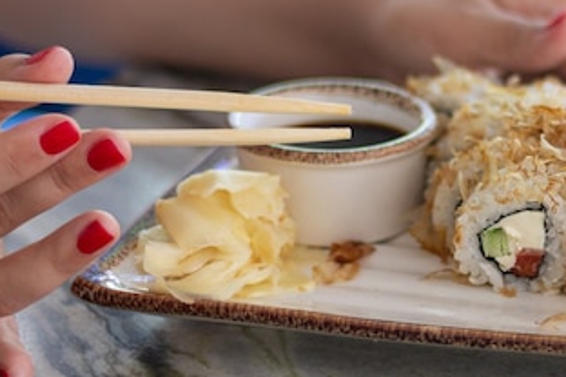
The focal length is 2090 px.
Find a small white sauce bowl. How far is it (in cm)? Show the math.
Pixel: (341, 167)
Opposite edges: (231, 125), (423, 176)
Size in the image = sqrt((423 - 231)**2 + (176 - 125)**2) = 199 px
True size ~ 6.3 cm
Depth = focal length * true size / size in the image = 2090 * 6.3 / 199 = 66.2 cm
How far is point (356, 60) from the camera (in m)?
0.82
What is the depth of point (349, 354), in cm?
62.2
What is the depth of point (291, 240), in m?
0.65
